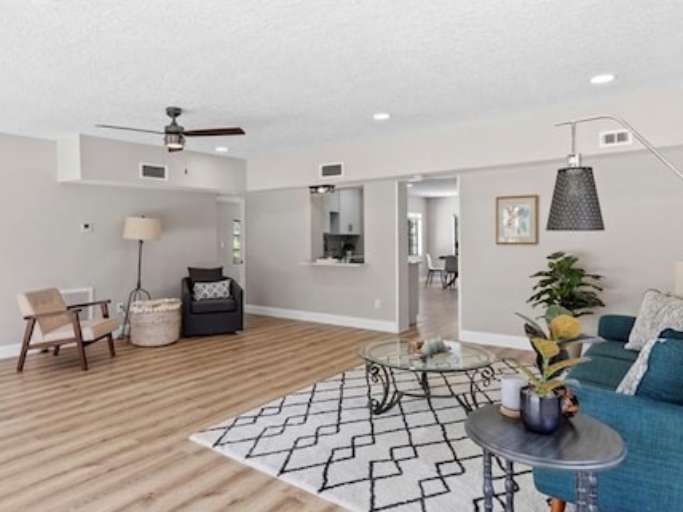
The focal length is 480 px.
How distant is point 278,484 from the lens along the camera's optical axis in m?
2.54

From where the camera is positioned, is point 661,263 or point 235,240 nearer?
point 661,263

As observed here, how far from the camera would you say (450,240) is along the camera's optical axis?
1360cm

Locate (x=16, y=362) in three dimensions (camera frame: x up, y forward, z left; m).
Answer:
(-1.13, 4.88, 3.44)

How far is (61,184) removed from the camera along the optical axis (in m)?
5.45

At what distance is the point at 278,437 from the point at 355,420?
0.59 metres

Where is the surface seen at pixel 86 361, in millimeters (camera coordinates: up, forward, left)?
(-1060, 4692, 2569)

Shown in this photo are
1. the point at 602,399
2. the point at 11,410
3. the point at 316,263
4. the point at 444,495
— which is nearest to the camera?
the point at 602,399

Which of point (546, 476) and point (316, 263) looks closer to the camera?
point (546, 476)

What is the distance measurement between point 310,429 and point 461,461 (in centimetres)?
98

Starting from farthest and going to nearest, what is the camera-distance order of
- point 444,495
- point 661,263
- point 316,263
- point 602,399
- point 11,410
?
1. point 316,263
2. point 661,263
3. point 11,410
4. point 444,495
5. point 602,399

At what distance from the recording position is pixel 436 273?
521 inches

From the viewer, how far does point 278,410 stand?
355 cm

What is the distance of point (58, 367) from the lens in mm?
4644

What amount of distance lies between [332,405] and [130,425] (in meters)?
1.45

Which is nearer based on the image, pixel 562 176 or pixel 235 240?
pixel 562 176

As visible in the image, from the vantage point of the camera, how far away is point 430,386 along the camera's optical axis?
13.4 ft

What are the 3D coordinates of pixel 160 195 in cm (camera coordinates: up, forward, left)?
(84, 651, 253)

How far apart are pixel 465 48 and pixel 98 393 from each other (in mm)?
3812

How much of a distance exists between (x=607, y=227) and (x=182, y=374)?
14.4 feet

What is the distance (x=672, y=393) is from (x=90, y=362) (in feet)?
16.0

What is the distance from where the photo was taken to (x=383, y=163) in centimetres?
578

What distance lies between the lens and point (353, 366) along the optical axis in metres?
4.83
